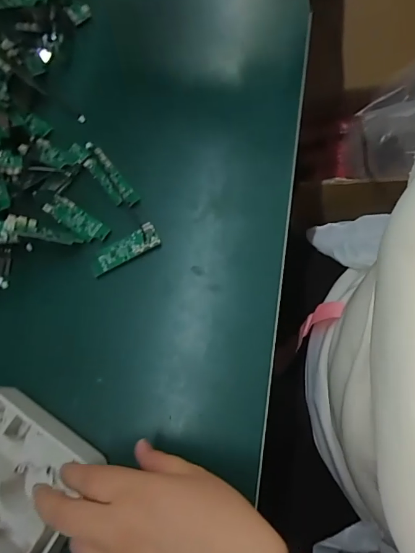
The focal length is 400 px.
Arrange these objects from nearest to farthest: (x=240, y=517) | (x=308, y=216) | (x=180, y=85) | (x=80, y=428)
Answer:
(x=240, y=517), (x=80, y=428), (x=180, y=85), (x=308, y=216)

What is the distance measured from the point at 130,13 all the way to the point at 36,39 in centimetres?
11.0

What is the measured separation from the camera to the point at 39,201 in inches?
15.84

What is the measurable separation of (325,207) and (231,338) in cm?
32.8

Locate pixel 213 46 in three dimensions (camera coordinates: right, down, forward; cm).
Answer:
(0.7, -28.8, 50.7)

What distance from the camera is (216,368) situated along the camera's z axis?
1.172 feet

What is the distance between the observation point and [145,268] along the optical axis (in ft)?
1.27

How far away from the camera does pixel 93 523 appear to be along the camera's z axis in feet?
0.80

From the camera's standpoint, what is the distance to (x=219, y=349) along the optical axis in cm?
36.4

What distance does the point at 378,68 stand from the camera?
2.603ft

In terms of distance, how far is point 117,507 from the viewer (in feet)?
0.80

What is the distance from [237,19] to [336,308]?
357 mm

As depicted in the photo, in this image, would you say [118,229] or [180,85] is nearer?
[118,229]

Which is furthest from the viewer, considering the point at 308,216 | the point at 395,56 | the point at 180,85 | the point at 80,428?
the point at 395,56

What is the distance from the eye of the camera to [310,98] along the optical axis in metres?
0.87

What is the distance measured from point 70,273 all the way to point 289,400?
0.30 m

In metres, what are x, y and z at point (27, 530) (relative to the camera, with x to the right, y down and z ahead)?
(-0.149, 0.210, 0.333)

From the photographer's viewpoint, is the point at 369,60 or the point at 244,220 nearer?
the point at 244,220

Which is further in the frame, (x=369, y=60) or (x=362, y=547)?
(x=369, y=60)

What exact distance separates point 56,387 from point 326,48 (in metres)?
0.76

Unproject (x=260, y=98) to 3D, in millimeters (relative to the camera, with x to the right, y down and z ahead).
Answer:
(75, -249, 567)

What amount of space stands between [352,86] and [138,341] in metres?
0.75

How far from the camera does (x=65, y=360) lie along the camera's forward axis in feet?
1.21
